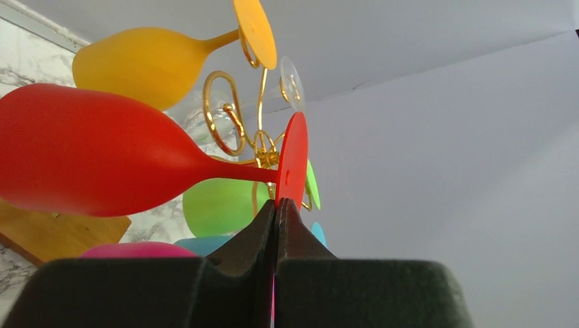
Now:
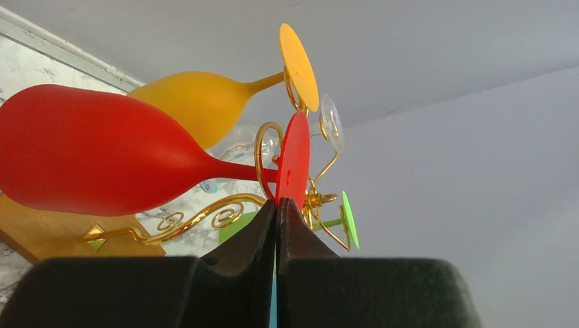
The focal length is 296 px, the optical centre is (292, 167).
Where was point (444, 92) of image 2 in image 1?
[410, 66]
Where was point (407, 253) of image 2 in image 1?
[372, 221]
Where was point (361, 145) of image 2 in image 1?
[330, 118]
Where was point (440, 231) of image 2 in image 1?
[403, 200]
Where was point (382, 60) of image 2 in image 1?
[348, 30]
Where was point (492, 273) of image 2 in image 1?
[448, 237]
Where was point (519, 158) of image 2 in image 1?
[476, 130]
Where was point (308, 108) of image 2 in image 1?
[266, 67]
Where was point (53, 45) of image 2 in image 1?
out of view
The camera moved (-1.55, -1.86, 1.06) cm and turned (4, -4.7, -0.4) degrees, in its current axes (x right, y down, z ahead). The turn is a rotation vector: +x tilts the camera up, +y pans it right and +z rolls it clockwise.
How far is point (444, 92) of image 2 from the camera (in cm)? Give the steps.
Same point in image 1: (410, 66)
Lens distortion: small
Corrected for the turn = (410, 66) rotated by (-4, 4.7, 0.4) degrees = (437, 86)
Disparity in x = 437 − 444 = -7 px, too small to triangulate
Depth ≈ 76.1 cm
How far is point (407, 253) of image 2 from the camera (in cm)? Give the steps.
Same point in image 1: (372, 221)
Lens distortion: small
Corrected for the turn = (372, 221) rotated by (-4, 4.7, 0.4) degrees = (400, 245)
Disparity in y = 245 − 253 = -8 px, too small to triangulate
Depth ≈ 78.4 cm
